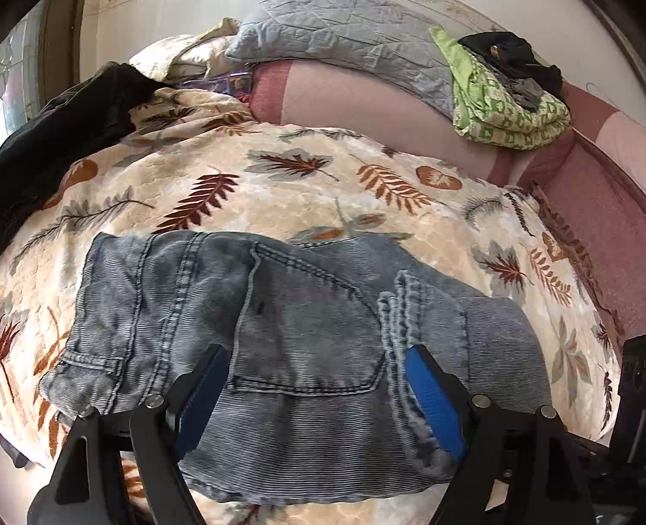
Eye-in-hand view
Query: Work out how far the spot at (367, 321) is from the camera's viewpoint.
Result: 21.1 centimeters
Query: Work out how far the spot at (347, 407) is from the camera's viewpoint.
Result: 15.7 centimeters
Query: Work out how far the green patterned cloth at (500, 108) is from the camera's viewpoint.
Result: 44.7 centimeters
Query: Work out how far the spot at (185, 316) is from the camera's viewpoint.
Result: 14.9 centimeters
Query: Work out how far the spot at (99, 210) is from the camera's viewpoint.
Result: 24.0 centimeters
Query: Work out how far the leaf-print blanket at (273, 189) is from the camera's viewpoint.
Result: 34.3 centimeters
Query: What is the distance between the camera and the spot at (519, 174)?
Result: 66.1 centimeters
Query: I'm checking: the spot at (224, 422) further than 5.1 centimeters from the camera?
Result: yes
